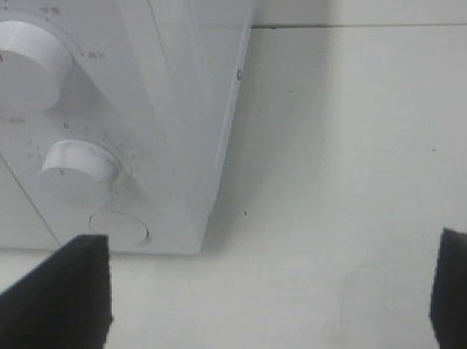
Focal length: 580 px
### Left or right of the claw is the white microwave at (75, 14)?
left

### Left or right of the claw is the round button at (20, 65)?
left

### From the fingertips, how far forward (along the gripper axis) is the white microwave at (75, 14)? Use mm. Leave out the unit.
139

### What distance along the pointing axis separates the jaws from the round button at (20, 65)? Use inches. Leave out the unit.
5.2

